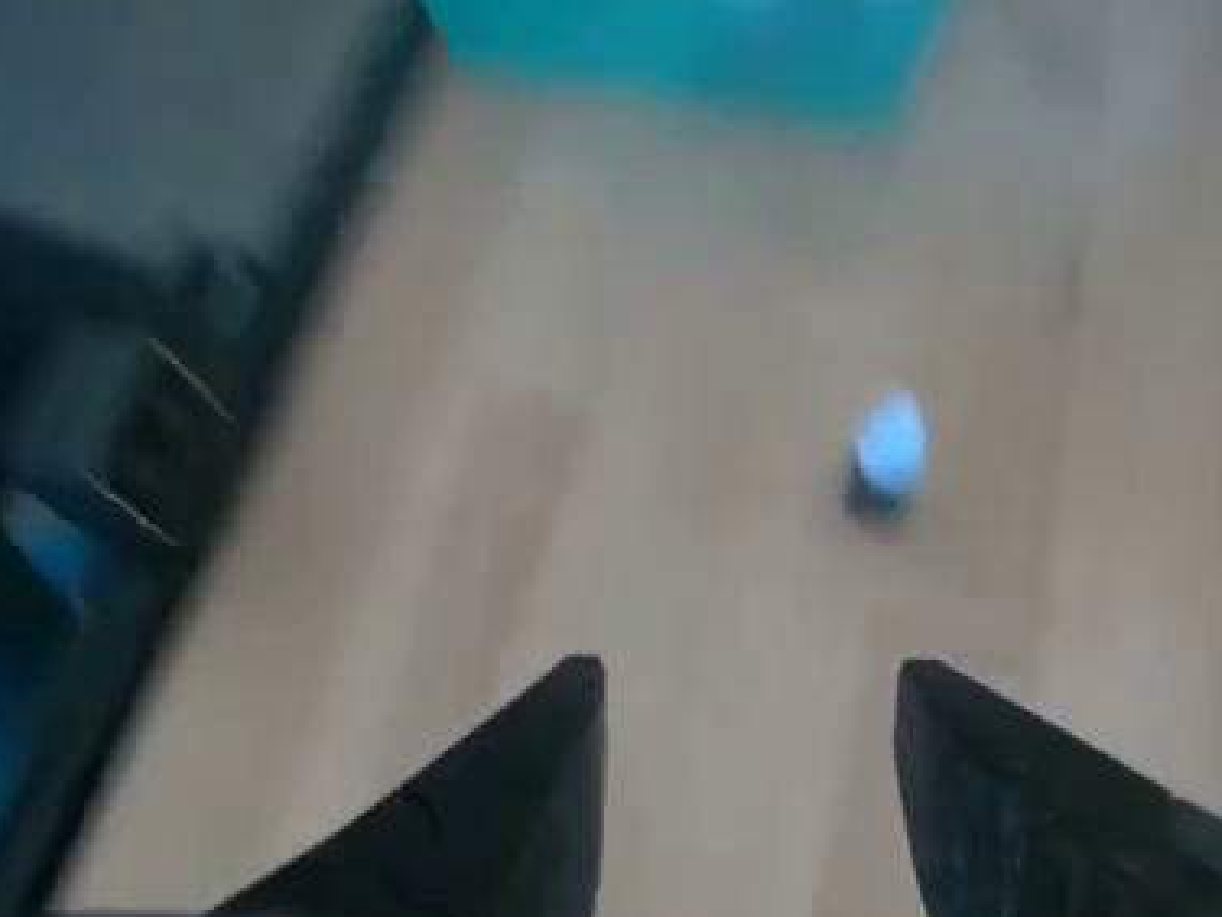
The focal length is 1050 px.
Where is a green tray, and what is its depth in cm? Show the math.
Location: (690, 43)
Opposite edges: (450, 48), (927, 48)
Apparent span = 927 − 450 = 477 px
Actual span ≈ 16.3 cm
Depth = focal length × actual span / apparent span = 1050 × 16.3 / 477 = 35.9 cm
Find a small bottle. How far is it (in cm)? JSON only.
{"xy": [885, 450], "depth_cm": 27.6}
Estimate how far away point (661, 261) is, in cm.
34.0
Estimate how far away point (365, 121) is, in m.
0.373
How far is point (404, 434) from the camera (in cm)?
31.9
